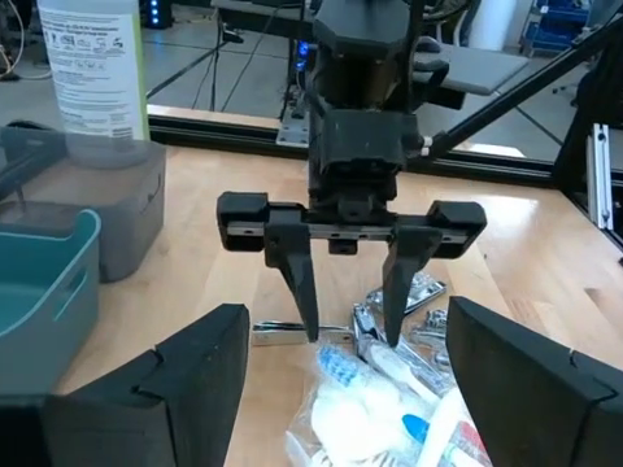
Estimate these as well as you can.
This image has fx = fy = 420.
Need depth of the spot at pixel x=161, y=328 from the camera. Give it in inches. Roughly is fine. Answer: 13 in
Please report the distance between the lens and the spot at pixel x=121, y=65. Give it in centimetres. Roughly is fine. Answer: 49 cm
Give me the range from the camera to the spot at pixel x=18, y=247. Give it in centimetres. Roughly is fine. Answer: 32 cm
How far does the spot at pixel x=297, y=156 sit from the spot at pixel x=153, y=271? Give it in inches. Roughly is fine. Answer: 12 in
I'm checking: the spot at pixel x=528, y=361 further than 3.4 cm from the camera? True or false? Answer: true
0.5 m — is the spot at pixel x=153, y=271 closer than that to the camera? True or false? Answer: true
